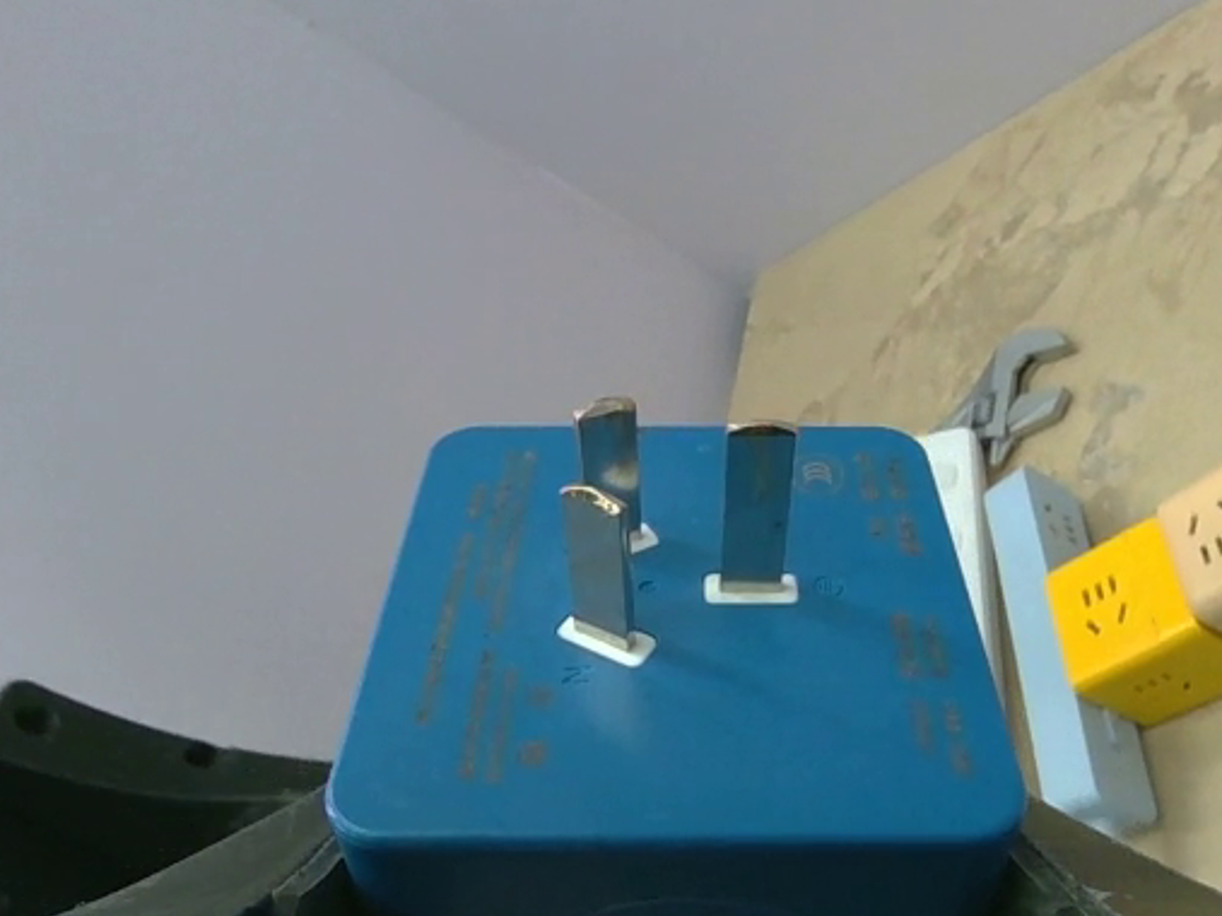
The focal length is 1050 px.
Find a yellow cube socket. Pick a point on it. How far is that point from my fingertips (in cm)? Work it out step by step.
Where the fingertips would meet: at (683, 756), depth ≈ 14.8 cm
Yellow cube socket: at (1155, 664), depth ≈ 41.2 cm
Forward = object depth − fingertip depth = 41.2 − 14.8 = 26.4 cm
Right of the fingertips ≈ 18.3 cm
Down from the fingertips ≈ 1.1 cm
Straight-line distance = √(forward² + right² + down²) = √(26.4² + 18.3² + 1.1²) = 32.1 cm
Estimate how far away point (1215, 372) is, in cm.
49.4
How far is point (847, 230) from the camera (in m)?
0.801
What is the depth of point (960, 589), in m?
0.108
